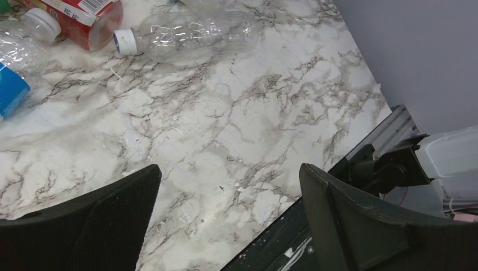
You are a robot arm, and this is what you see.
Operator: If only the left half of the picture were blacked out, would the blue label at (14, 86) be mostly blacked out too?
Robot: Yes
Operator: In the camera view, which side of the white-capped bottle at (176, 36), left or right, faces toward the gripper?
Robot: Right
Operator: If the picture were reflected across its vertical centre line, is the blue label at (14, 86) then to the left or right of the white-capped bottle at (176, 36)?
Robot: Right
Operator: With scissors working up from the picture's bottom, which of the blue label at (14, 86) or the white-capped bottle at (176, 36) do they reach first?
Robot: The blue label
